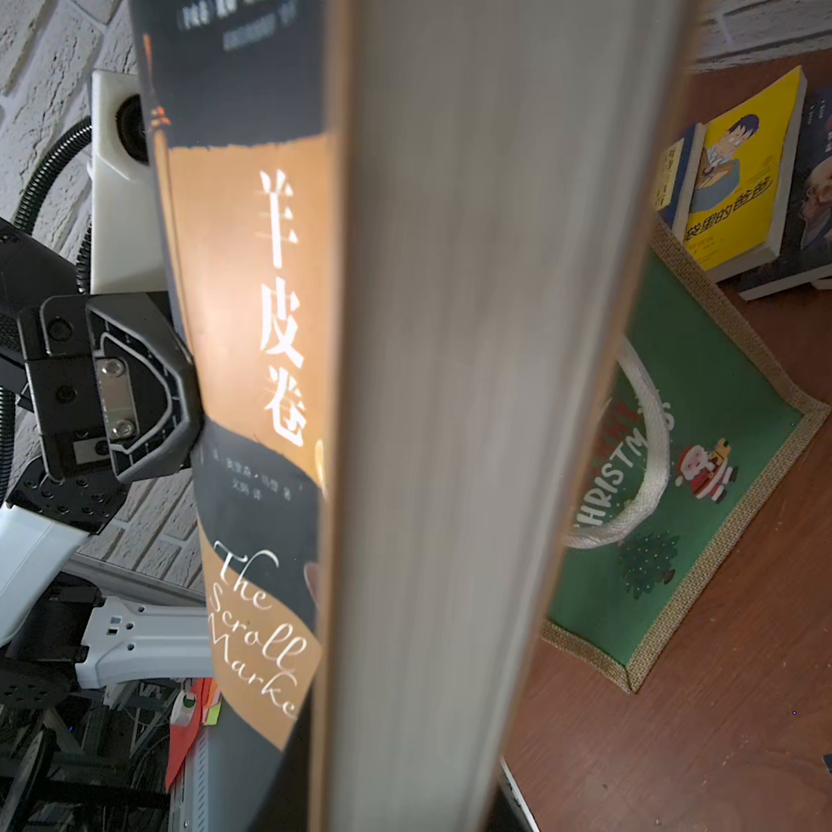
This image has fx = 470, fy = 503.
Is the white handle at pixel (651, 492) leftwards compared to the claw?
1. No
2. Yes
1
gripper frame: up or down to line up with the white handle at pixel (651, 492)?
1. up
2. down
2
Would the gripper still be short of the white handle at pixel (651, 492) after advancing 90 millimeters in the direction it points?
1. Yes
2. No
1
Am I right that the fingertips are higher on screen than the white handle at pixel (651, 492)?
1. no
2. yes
1
